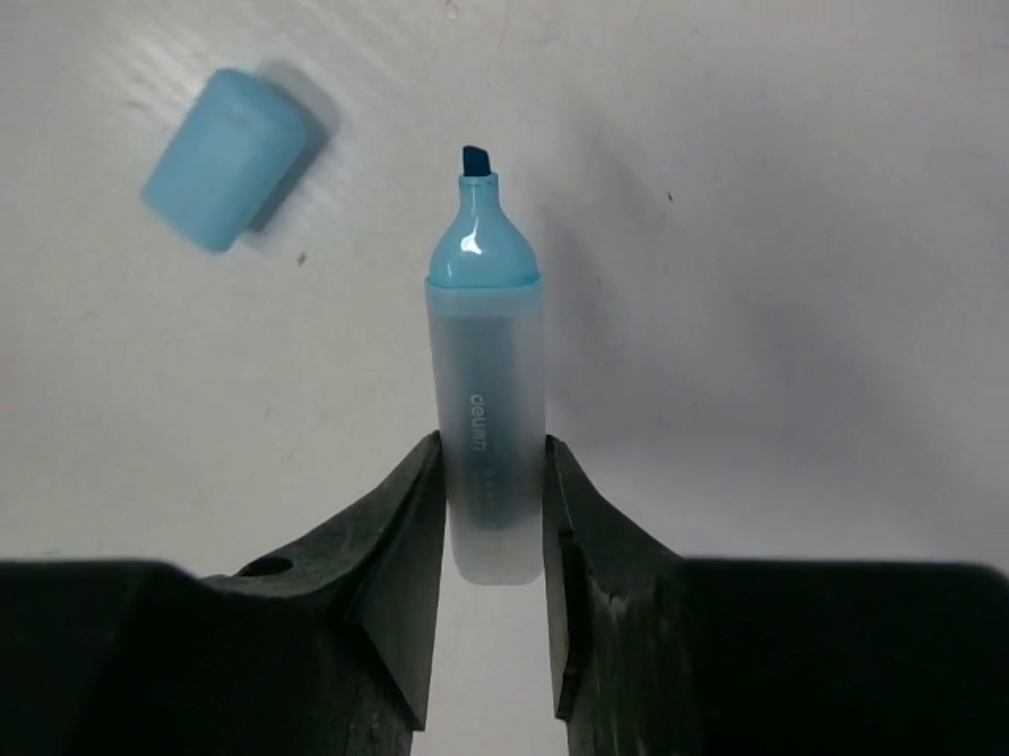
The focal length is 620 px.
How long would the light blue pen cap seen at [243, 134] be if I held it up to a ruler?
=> 4.0 cm
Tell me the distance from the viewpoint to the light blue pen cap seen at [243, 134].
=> 13.3 cm
